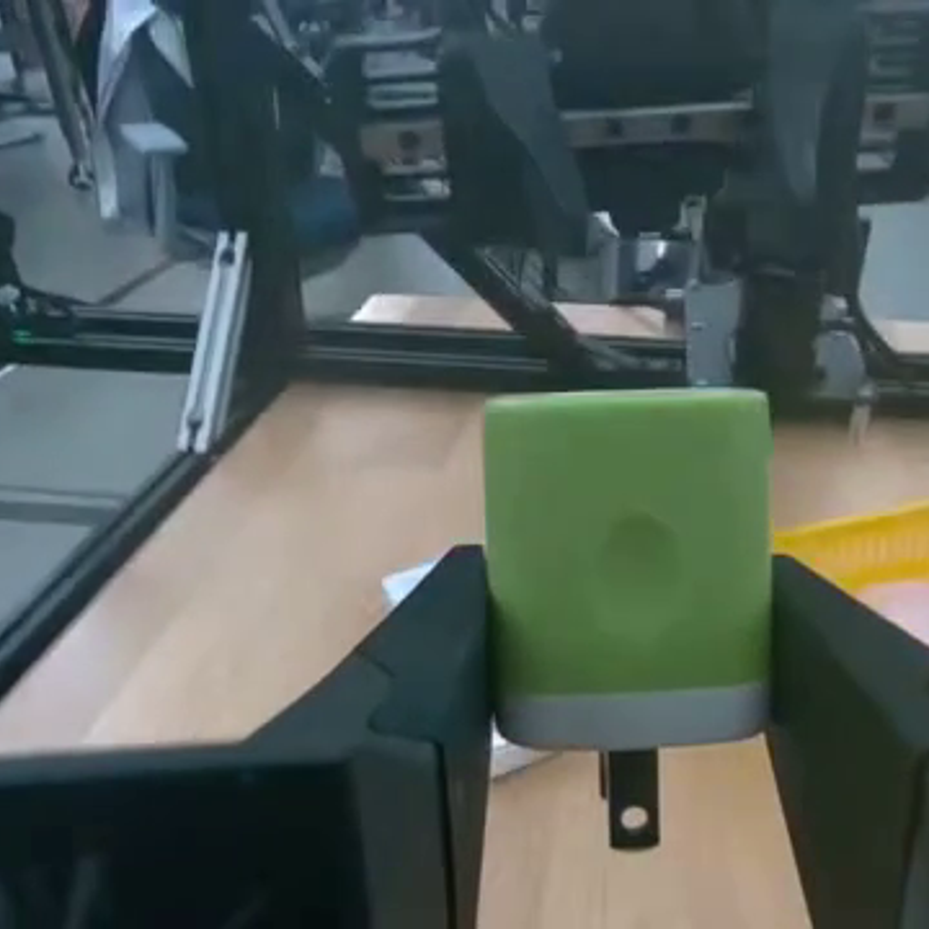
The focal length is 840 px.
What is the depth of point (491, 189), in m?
0.23
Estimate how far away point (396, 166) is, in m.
0.25
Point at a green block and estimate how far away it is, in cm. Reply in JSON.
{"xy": [628, 468], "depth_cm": 7.8}
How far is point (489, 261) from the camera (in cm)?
54.9
